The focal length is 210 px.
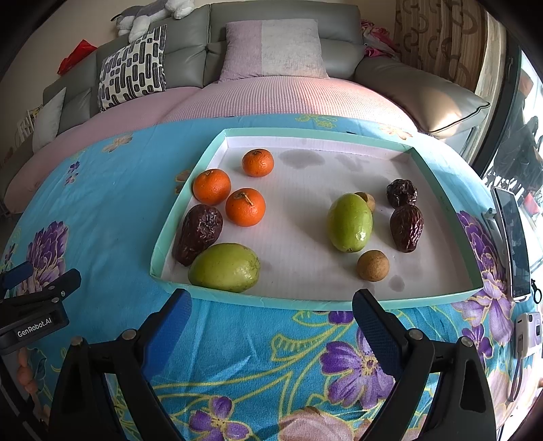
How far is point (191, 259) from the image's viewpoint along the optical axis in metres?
0.165

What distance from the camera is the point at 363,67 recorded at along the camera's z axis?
64.3 centimetres

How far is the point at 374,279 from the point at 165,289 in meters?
0.165

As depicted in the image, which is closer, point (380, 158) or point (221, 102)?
point (380, 158)

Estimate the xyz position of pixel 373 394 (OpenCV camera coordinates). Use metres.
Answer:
(0.074, 0.115, 0.102)

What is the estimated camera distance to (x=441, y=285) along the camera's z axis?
148mm

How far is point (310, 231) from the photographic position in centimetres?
19.0

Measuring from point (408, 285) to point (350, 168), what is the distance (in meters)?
0.165

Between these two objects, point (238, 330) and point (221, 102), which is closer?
point (238, 330)

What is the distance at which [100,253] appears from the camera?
17.9cm

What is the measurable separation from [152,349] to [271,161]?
8.41 inches

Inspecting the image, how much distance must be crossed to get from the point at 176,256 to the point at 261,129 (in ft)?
0.678

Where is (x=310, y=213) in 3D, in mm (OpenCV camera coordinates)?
(40, -20, 204)

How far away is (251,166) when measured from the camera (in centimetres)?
22.2

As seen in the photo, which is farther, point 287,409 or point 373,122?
point 373,122

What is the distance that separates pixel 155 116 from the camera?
50.6 centimetres

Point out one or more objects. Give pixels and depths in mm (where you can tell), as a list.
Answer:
- dark wrinkled date (199, 232): 166 mm
- phone (512, 244)
- green mango (224, 267): 134 mm
- teal-rimmed white tray (176, 224): 179 mm
- grey sofa (190, 54)

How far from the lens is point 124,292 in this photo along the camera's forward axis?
0.503ft
